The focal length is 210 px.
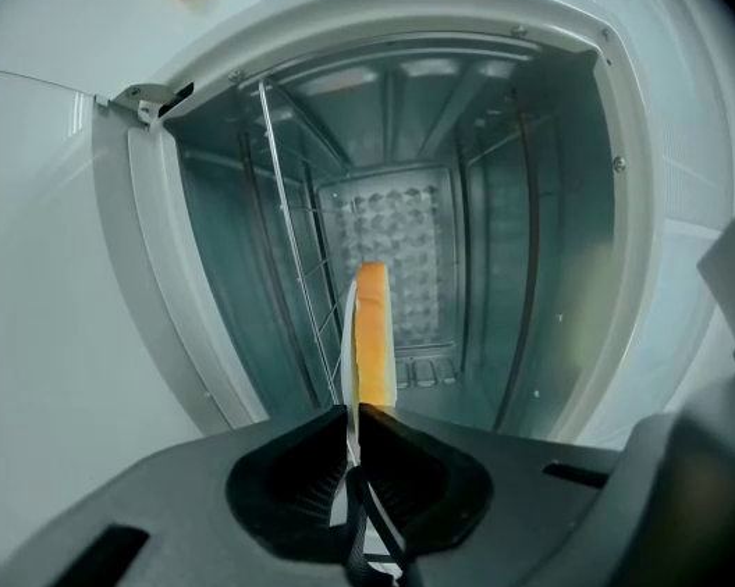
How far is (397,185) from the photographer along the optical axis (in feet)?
0.904

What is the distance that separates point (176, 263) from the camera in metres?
0.089

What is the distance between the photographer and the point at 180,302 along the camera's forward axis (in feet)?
0.313

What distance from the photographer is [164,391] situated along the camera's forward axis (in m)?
0.086

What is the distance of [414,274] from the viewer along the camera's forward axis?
1.075 ft

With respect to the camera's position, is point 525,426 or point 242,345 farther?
point 525,426

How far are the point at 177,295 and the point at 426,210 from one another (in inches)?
11.82

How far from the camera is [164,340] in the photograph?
9.2cm

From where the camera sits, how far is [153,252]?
84 mm

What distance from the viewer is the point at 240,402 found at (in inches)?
4.75

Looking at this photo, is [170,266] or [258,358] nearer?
[170,266]

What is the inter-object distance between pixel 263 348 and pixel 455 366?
29.5cm

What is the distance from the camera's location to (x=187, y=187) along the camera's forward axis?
8.6 cm

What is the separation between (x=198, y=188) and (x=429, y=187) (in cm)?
27.1

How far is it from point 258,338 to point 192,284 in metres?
0.059

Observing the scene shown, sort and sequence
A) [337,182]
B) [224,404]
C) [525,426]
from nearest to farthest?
[224,404] → [525,426] → [337,182]

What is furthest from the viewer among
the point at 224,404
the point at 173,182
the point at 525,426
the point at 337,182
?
the point at 337,182

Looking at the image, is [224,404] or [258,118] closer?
[258,118]

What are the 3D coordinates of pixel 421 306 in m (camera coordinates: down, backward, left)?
(0.022, -0.345, -0.089)

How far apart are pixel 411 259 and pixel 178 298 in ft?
0.955

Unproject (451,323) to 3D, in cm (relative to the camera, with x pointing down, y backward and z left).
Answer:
(5.0, -34.6, -14.3)

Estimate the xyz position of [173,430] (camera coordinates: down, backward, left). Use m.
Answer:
(0.085, -0.083, 0.118)

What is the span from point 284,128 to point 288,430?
0.153 metres
